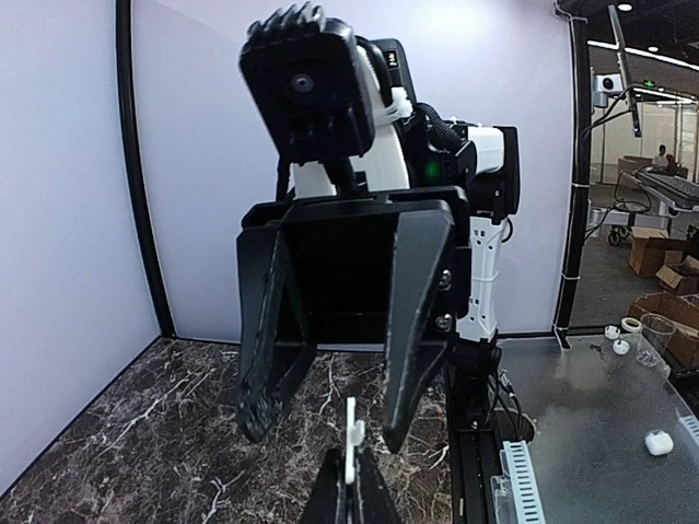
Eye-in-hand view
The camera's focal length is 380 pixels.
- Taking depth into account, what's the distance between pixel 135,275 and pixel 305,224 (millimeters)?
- Approx. 878 mm
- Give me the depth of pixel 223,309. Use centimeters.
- Approx. 93.6 cm
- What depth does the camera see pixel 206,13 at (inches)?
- Approx. 26.4 in
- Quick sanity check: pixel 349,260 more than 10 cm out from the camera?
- Yep
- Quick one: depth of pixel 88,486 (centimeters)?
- Approx. 42.8 cm
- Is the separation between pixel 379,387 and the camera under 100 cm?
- Yep
